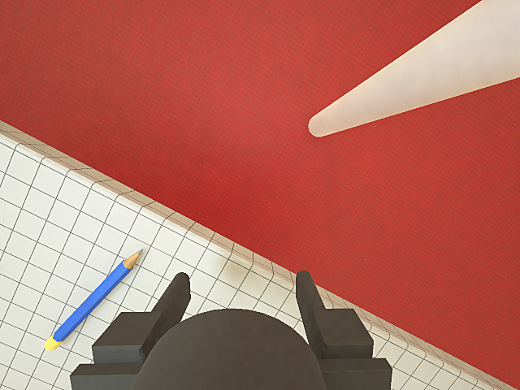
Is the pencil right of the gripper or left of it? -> For the pencil, it's left.
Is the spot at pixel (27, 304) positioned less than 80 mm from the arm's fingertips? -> no
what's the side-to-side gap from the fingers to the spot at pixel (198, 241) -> 41 mm left, more or less.
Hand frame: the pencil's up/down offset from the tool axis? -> The pencil is 34 mm down.
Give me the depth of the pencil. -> Its depth is about 194 mm.
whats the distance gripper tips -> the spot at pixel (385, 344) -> Approximately 165 mm.
